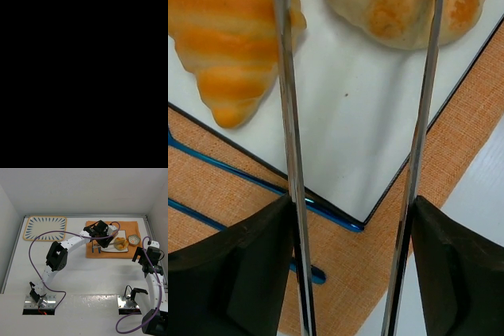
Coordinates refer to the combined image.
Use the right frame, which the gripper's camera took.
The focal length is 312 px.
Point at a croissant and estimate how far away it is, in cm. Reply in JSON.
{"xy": [230, 43], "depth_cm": 17.4}
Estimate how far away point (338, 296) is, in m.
0.25
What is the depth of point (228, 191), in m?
0.23
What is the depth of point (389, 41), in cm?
19.6
